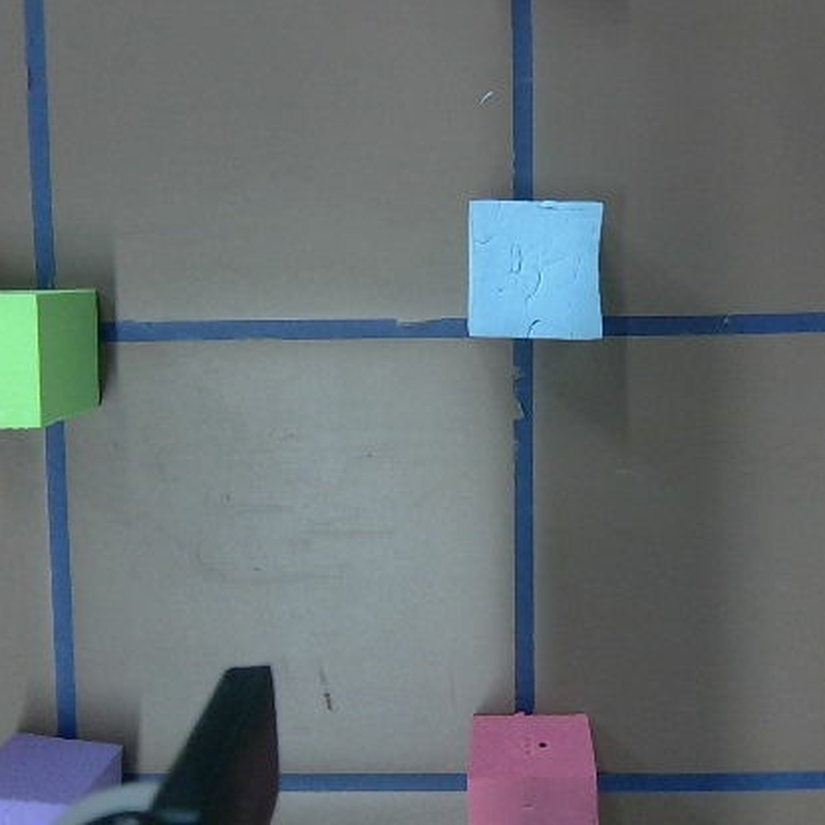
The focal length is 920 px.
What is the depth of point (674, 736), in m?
0.48
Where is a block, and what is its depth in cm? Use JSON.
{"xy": [533, 249], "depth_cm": 39.9}
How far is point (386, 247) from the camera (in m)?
0.46
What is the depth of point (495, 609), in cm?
47.2
